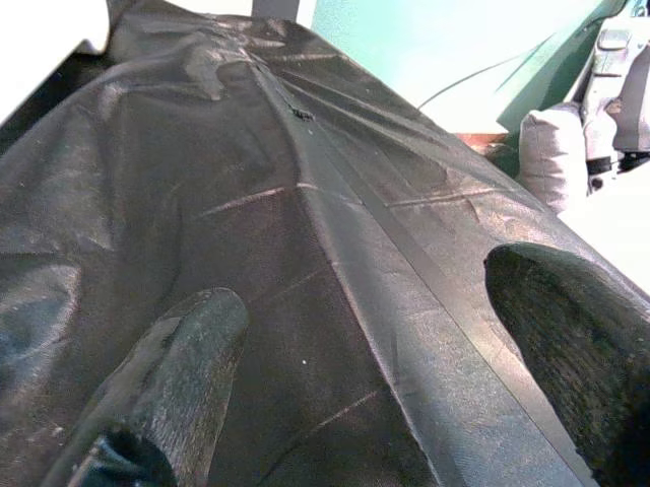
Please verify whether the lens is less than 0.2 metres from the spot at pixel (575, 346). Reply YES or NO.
YES.
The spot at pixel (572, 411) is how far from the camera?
Roughly 0.069 metres.
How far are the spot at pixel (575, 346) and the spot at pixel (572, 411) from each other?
Roughly 0.011 metres.
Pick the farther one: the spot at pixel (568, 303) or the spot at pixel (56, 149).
The spot at pixel (56, 149).
